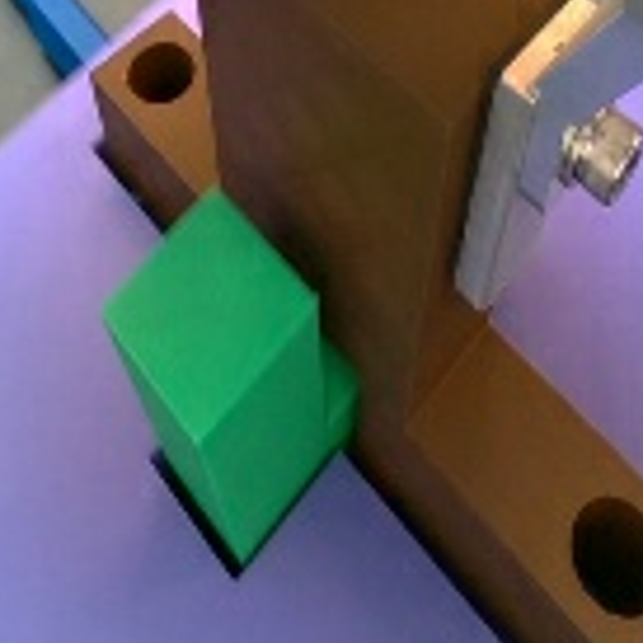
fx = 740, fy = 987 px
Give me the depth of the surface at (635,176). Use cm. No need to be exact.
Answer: 21 centimeters
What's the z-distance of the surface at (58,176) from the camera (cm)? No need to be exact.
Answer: 22 centimeters
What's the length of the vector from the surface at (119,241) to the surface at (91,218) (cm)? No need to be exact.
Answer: 1 centimeter
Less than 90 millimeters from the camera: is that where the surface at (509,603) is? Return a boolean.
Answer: false
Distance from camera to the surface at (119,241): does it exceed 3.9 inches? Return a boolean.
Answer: true
